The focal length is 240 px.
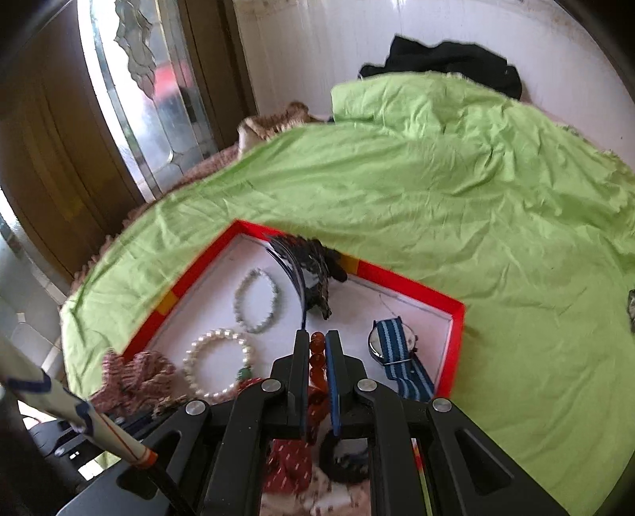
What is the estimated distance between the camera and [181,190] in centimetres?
38.7

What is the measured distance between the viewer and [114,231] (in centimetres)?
62.1

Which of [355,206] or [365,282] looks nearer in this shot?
[365,282]

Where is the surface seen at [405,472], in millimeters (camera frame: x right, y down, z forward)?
(22, 48, 41)

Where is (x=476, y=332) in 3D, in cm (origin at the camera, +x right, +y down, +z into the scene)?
(16.1, 5.8, 19.8)

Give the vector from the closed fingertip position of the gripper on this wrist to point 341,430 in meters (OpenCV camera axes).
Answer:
(0.008, 0.013, -0.063)

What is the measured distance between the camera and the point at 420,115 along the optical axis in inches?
14.29

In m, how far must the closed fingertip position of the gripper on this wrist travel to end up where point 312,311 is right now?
0.093

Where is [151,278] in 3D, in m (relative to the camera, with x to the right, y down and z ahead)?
(-0.210, 0.005, 0.264)

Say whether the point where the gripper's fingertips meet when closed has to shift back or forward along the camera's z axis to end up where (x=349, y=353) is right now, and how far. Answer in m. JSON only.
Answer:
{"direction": "forward", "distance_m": 0.067}

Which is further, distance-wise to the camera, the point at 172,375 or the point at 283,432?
the point at 172,375

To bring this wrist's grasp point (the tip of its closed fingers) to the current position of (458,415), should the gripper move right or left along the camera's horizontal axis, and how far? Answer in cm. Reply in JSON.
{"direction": "right", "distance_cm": 4.5}

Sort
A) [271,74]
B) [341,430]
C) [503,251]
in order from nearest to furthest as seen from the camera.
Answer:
[341,430], [503,251], [271,74]

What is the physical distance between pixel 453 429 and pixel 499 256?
286 mm

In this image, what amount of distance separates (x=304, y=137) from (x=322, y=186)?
0.483 ft

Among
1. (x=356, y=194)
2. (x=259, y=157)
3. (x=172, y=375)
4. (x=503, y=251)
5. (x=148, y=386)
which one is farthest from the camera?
(x=259, y=157)

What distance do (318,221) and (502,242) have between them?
0.260m

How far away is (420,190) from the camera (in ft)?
1.076

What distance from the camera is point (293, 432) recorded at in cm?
6.6

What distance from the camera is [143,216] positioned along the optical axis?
0.351m

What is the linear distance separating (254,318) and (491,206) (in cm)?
38.6

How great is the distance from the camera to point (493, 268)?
239 millimetres

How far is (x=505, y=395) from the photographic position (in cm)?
15.1

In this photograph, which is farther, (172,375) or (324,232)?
(324,232)

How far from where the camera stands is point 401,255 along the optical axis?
0.861ft

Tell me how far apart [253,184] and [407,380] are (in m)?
0.362

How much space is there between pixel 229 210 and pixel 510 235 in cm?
42.3
